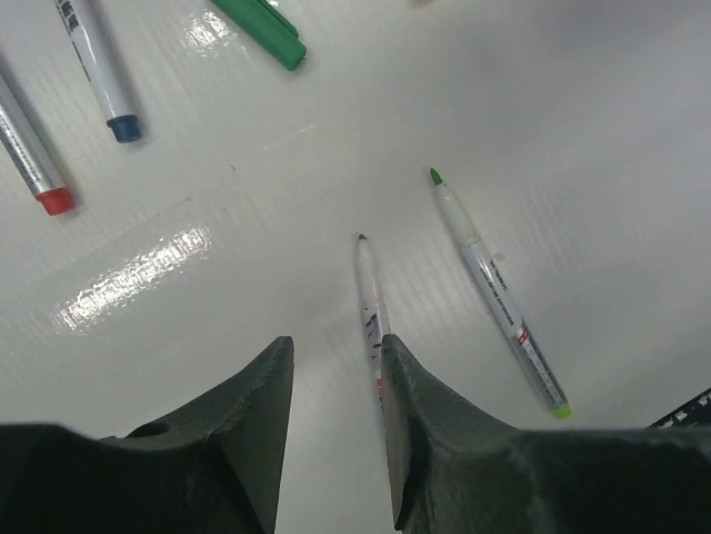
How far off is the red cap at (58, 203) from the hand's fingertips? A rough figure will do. about 11 cm
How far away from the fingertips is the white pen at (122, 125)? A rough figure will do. about 11 cm
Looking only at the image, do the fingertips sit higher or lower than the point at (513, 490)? higher
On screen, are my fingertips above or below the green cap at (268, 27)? below
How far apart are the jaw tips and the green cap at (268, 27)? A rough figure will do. about 12 cm
